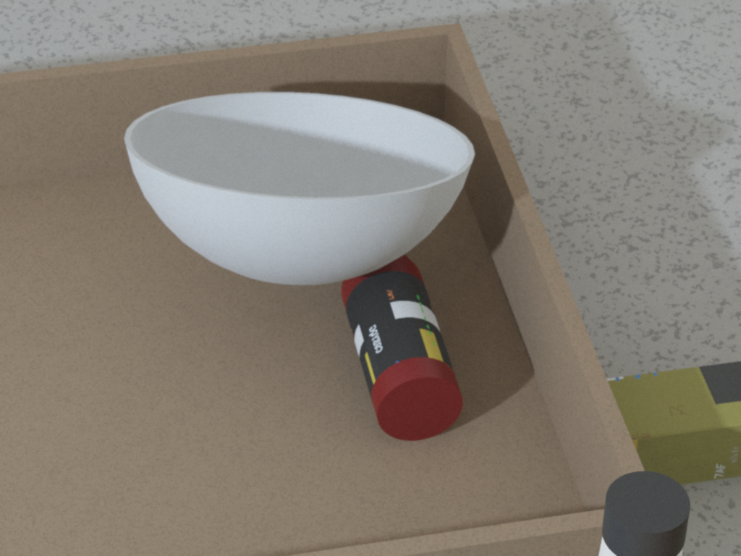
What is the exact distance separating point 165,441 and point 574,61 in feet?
1.36

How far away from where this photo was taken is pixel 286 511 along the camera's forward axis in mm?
1058

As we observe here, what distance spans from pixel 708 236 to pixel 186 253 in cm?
30.0

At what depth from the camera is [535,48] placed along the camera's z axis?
1.37m

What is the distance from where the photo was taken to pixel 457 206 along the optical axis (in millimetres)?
1240

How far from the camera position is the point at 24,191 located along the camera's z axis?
1247 millimetres

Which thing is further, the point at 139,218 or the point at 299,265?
the point at 139,218

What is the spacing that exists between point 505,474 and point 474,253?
173 mm

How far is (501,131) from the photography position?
1.18 metres

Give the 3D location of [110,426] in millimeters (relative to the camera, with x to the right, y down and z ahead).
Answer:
(-135, 77, 1102)

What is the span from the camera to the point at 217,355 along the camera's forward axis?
1.14 meters

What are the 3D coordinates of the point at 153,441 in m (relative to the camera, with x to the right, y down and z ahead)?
(-0.112, 0.084, 1.094)

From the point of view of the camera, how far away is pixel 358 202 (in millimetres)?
1032

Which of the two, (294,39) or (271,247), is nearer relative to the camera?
(271,247)

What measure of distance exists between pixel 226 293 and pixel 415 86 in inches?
7.22

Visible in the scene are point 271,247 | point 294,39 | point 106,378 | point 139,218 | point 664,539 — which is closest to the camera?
point 664,539

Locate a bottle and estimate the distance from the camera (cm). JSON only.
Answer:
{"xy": [401, 351], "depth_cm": 108.2}

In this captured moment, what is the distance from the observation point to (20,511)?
1.06 meters
